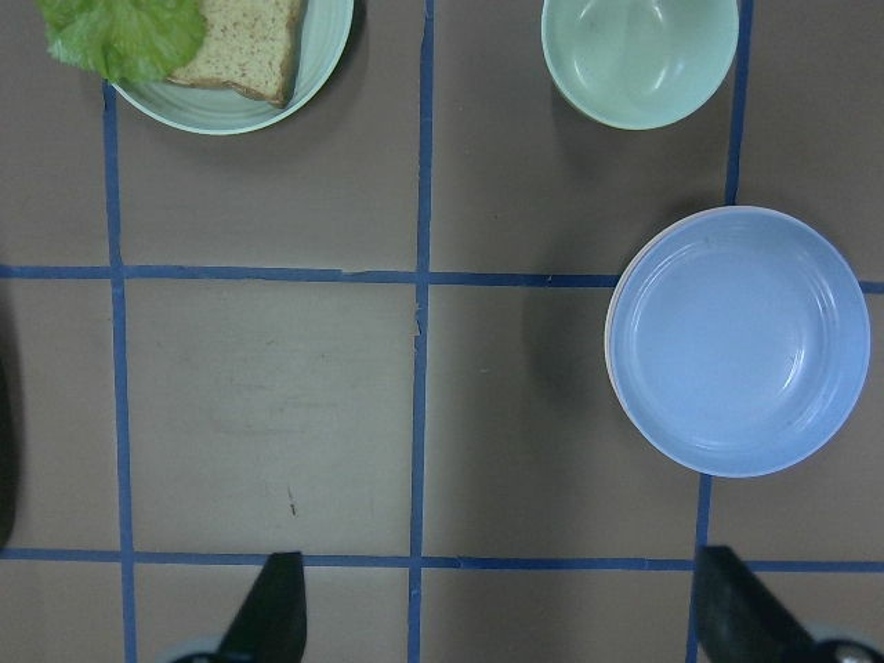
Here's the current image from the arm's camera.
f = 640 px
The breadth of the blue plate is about 0.20 m.
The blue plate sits 0.51 m from the camera.
